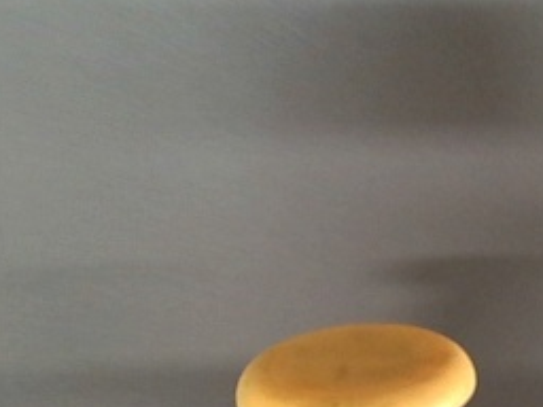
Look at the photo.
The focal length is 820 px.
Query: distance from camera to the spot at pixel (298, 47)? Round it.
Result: About 0.20 meters.
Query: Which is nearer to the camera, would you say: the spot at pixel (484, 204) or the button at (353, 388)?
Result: The button at (353, 388).
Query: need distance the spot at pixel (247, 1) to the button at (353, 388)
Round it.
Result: About 0.11 meters.
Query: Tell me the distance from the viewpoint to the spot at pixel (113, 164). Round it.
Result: About 0.22 meters.
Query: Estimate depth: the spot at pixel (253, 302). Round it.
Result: About 0.22 meters.
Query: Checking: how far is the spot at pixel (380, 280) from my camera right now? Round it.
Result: About 0.21 meters.
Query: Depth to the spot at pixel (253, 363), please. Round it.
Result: About 0.14 meters.
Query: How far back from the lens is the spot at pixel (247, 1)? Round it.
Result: About 0.20 meters.
